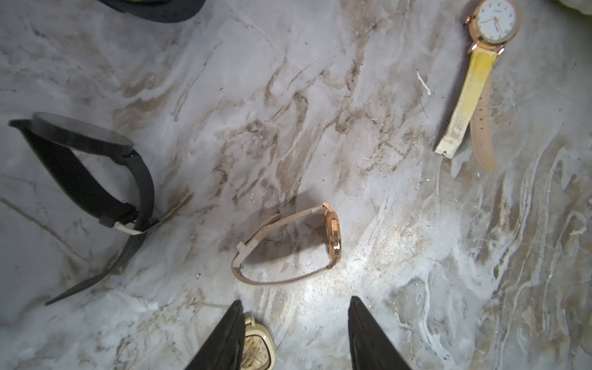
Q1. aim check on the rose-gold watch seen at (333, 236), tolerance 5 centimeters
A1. Yes.

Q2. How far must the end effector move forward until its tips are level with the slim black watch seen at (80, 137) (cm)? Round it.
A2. 4 centimeters.

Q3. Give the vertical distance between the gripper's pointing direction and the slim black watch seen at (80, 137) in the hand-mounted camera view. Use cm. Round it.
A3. Up 7 centimeters.

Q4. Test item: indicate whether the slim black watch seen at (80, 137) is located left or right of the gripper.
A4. Left.

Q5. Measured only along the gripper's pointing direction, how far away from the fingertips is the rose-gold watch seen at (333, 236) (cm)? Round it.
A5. 4 centimeters.

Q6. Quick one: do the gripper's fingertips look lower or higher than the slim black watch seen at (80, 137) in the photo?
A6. Lower.

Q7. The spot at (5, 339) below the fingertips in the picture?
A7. Yes.

